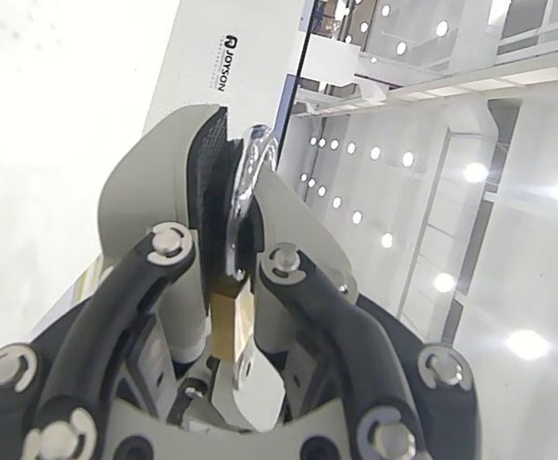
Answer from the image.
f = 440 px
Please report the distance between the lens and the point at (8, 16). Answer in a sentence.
The point at (8, 16) is at a depth of 0.20 m.
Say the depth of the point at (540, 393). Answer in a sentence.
The distance from the camera to the point at (540, 393) is 7.79 m.
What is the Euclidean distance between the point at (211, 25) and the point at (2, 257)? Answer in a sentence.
The distance separating the point at (211, 25) and the point at (2, 257) is roughly 2.92 m.
